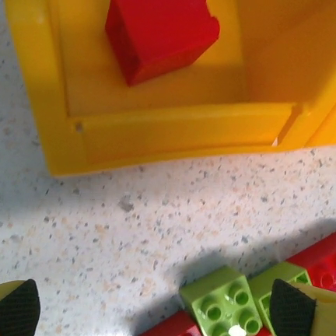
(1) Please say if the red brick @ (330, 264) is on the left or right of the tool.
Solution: Right.
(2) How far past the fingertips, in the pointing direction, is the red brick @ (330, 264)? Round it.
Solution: 6 cm.
